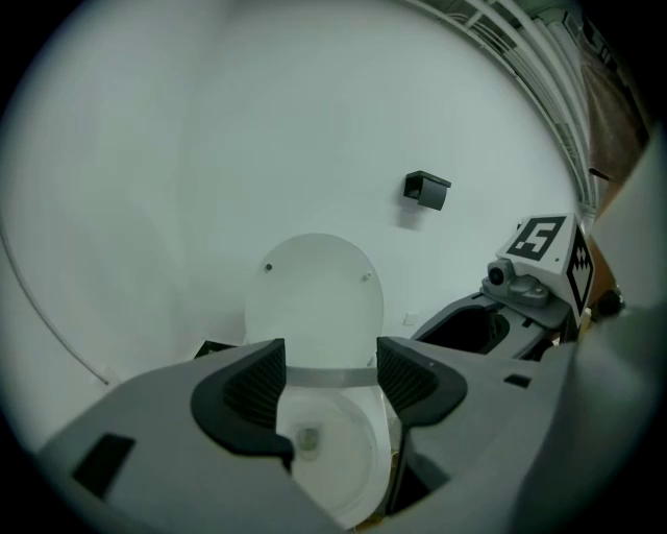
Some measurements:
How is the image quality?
The image is dim and slightly soft, with fisheye distortion and dark corners.
Can you tell me whether point (325,158) or point (293,297) is closer to the camera?
point (293,297)
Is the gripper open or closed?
It is open.
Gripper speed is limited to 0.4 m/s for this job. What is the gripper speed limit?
0.4 m/s
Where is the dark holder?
It is mounted on the white wall, above and to the right of the raised toilet lid.
Which is the far one, point (291,288) or point (443,252)?
point (443,252)
Point (297,215) and the lid at (312,296): which of them is farther from the lens?
point (297,215)
